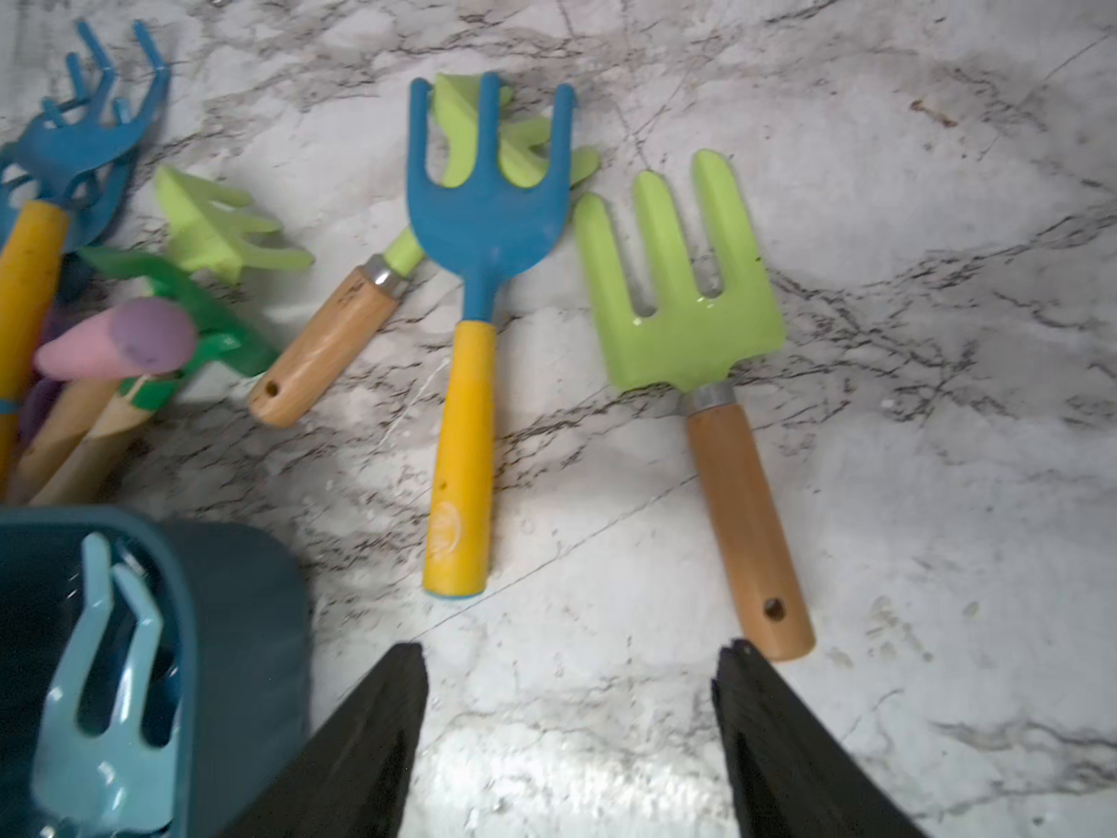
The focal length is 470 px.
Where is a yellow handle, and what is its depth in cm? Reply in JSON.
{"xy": [463, 473], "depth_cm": 18.3}
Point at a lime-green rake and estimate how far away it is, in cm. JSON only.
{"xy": [682, 347], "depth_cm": 18.9}
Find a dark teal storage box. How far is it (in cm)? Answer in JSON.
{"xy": [12, 621], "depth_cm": 21.9}
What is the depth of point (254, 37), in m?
0.277
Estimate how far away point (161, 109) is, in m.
0.286
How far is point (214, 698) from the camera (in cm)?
15.3
